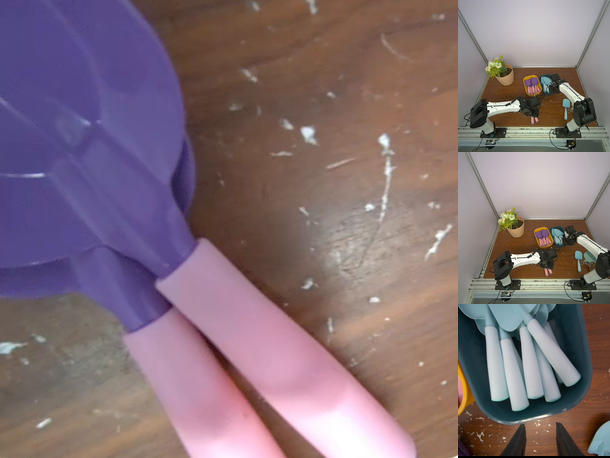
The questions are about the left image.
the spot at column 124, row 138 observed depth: 10.7 cm
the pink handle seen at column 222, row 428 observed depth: 11.7 cm
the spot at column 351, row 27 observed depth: 10.9 cm
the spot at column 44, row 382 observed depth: 13.6 cm
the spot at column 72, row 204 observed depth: 11.2 cm
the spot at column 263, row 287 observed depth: 13.0 cm
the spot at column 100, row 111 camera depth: 10.6 cm
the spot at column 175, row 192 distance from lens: 11.6 cm
